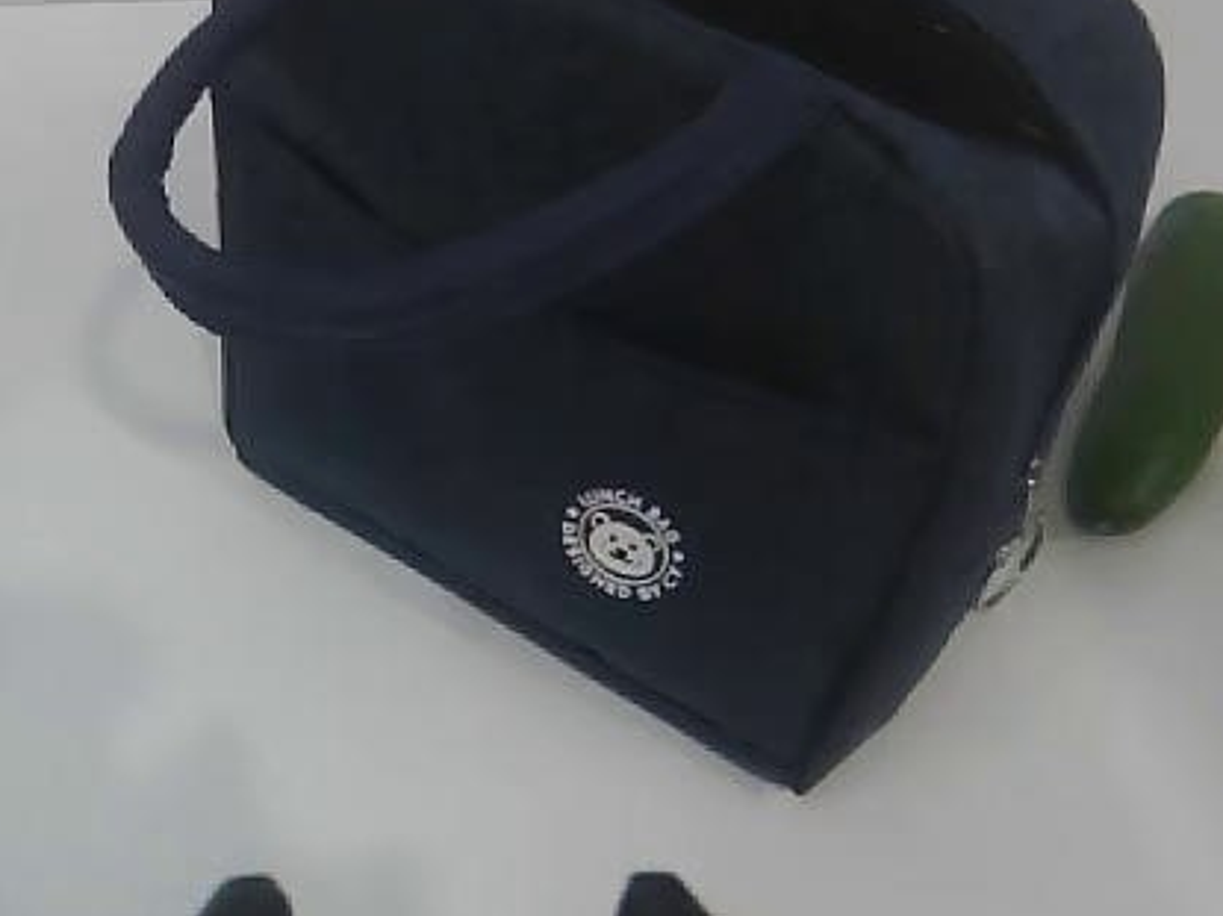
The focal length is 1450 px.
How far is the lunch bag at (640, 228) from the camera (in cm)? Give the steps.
Physical span ≈ 20.7 cm
Edge pixels: (205, 18), (1056, 429)
Span in pixels = √((1056 − 205)² + (429 − 18)²) = 945 px
Depth = focal length × physical span ÷ span in pixels = 1450 × 20.7 ÷ 945 = 31.8 cm
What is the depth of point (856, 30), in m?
0.310
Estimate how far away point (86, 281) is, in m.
0.517
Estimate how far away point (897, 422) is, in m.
0.299
